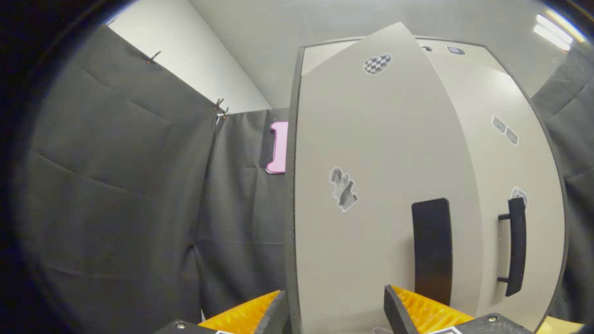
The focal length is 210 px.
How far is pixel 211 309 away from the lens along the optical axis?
2.220 ft

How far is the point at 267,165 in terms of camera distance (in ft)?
3.257

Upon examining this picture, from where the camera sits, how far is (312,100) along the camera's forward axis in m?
0.383

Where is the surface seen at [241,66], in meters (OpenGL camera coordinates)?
(-0.741, 1.432, -2.262)

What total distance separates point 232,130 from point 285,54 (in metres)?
1.570

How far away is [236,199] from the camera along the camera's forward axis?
0.916m

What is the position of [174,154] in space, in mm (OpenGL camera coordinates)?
(-593, 82, -880)

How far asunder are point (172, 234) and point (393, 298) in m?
0.907

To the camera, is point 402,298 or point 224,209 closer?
point 402,298

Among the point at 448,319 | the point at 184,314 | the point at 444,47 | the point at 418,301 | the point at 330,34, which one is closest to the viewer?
the point at 448,319

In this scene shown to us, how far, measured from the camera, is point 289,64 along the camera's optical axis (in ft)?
7.378

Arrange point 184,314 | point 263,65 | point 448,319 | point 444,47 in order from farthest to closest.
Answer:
point 263,65 > point 184,314 > point 444,47 > point 448,319

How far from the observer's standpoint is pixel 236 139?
111.8cm

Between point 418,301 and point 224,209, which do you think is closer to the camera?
point 418,301

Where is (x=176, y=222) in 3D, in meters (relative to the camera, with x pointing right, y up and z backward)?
(-0.544, -0.255, -0.781)

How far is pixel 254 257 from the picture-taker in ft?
2.526

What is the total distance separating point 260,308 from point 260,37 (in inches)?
98.14

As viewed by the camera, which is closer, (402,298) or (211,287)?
(402,298)

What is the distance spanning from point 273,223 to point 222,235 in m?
0.246

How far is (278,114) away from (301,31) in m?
1.407

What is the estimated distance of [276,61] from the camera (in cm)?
221.9

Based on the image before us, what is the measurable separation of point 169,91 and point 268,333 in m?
1.206

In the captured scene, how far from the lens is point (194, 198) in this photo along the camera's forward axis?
91.5 centimetres
